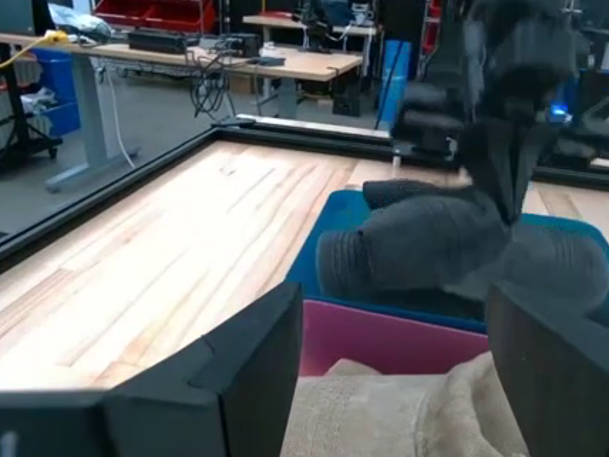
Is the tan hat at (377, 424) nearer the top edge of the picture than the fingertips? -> No
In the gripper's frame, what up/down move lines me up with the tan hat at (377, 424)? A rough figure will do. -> 12 cm down
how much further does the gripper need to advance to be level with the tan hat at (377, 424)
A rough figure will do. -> About 9 cm
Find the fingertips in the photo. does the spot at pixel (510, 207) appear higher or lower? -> Higher
